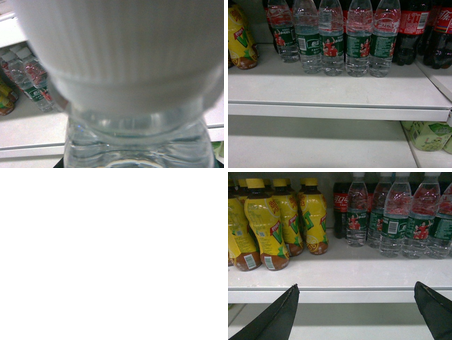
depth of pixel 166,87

20.0 centimetres.

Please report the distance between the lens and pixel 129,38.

16.7 centimetres.

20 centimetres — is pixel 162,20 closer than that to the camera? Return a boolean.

True

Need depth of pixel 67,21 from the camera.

17.2 centimetres.

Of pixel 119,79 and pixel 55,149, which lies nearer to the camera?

Pixel 119,79.

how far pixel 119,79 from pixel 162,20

9.1 centimetres.

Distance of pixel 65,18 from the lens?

17.0 centimetres.

